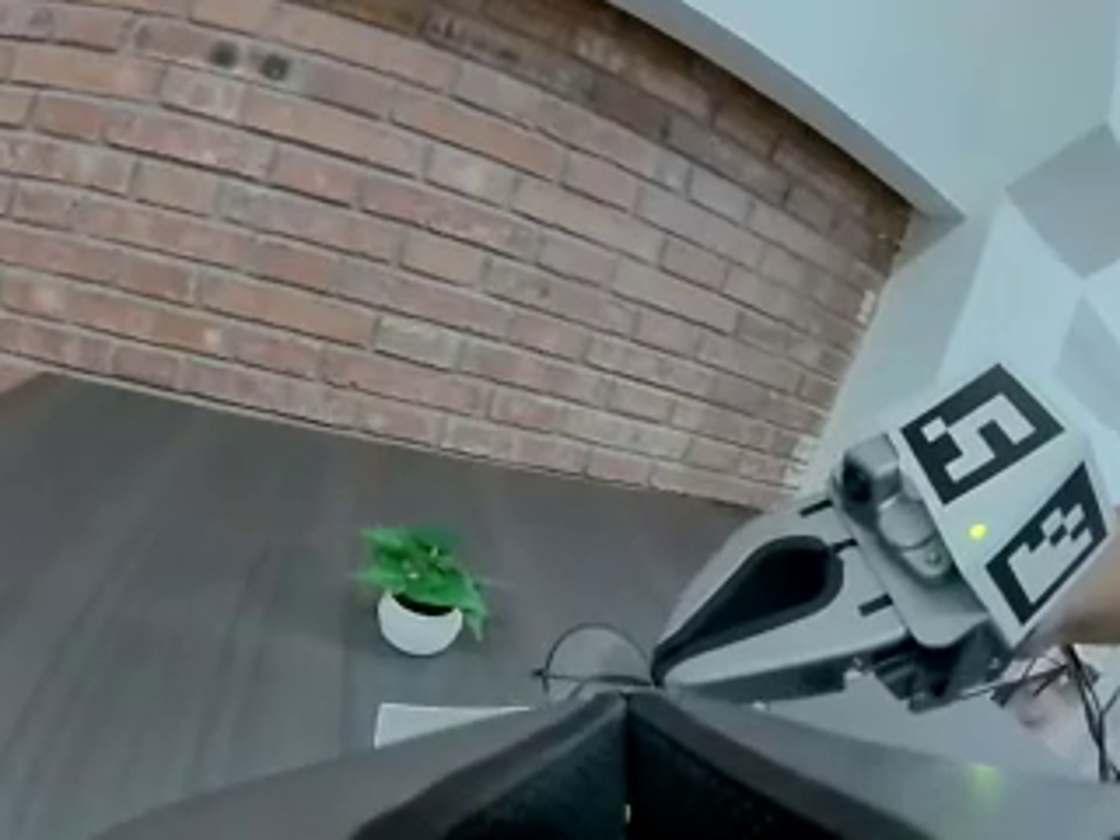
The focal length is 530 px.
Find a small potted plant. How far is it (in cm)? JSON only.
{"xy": [414, 572], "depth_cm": 36.7}
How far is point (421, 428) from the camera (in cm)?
75.9
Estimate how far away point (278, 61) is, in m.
0.520
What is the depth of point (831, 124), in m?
0.714
